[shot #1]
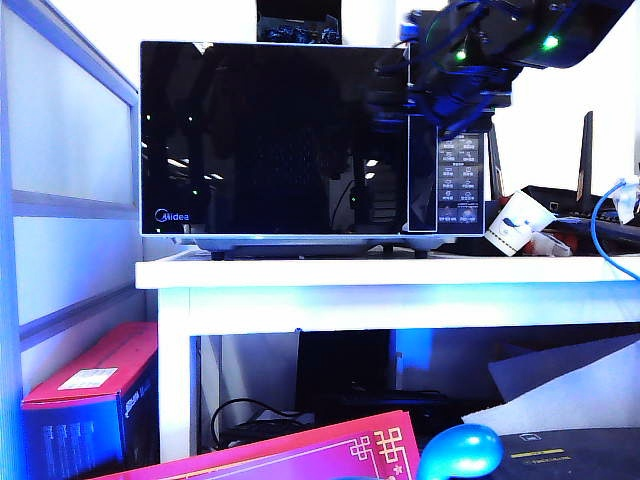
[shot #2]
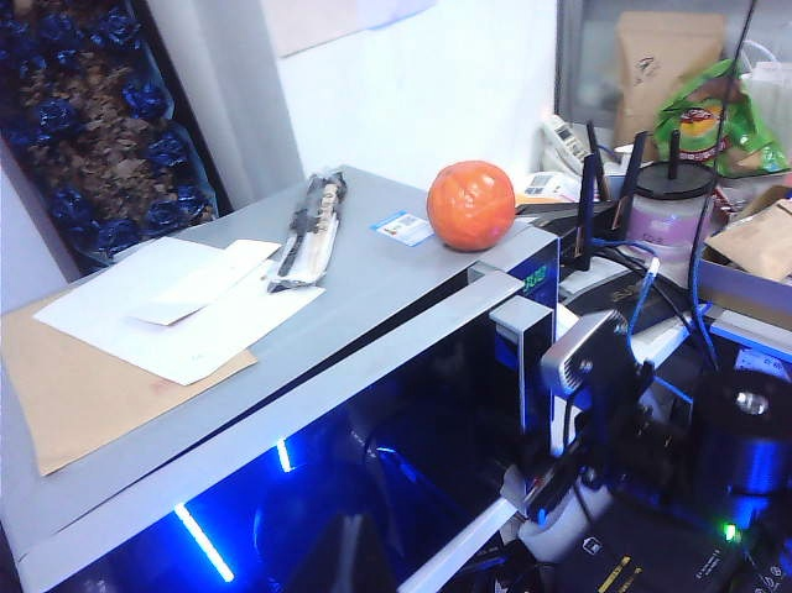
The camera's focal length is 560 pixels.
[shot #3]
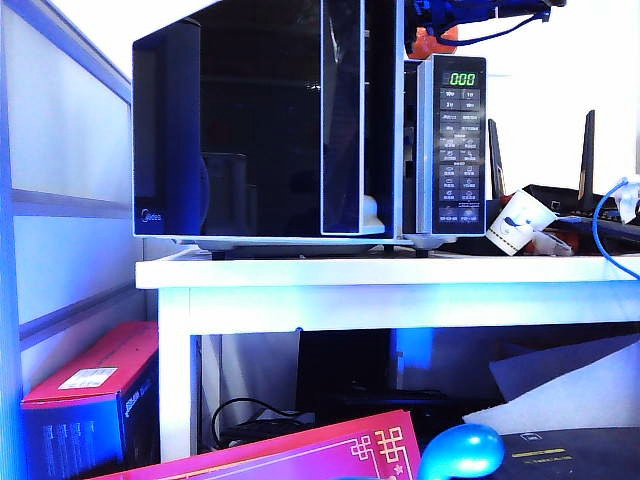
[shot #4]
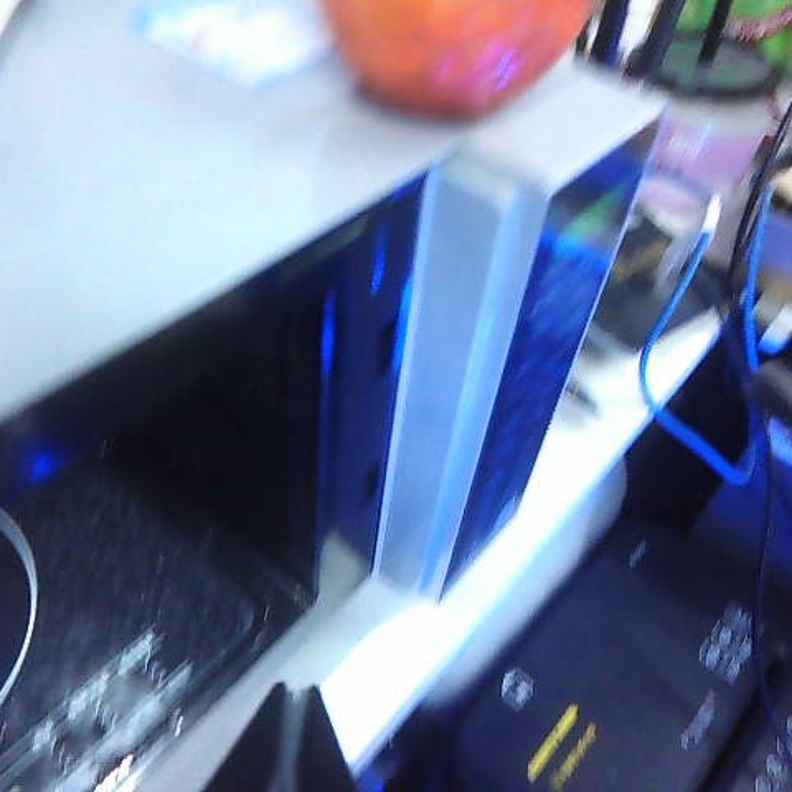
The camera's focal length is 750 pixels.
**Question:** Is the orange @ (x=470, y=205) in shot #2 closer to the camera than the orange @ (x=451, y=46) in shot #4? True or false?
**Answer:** False.

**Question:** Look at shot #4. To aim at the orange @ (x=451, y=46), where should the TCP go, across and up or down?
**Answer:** 2.8 centimeters to the right, 6.5 centimeters up.

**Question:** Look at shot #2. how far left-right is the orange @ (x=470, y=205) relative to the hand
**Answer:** 5.7 centimeters to the right.

